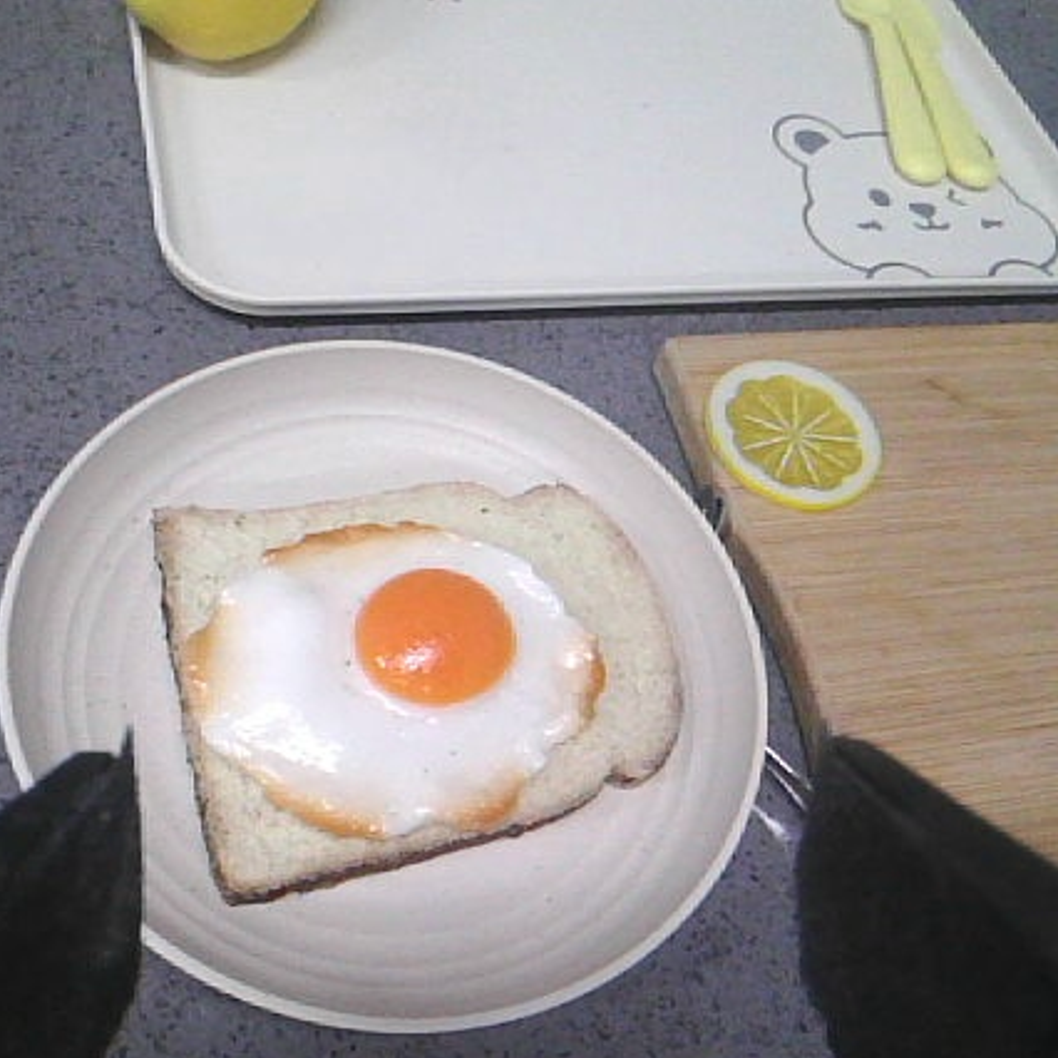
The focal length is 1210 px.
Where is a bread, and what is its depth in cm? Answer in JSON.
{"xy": [269, 855], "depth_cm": 28.5}
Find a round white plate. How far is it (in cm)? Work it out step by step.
Location: (483, 935)
Edge pixels: (162, 390), (614, 976)
Size in the image = √((614 − 162)² + (976 − 390)²) = 740 px
Actual size ≈ 19.5 cm
Depth = focal length × actual size ÷ size in the image = 1210 × 19.5 ÷ 740 = 31.9 cm
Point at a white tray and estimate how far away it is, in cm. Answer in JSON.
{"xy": [483, 152], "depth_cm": 46.7}
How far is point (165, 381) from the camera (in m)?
0.378
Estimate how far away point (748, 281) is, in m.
0.440
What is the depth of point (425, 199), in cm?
44.6
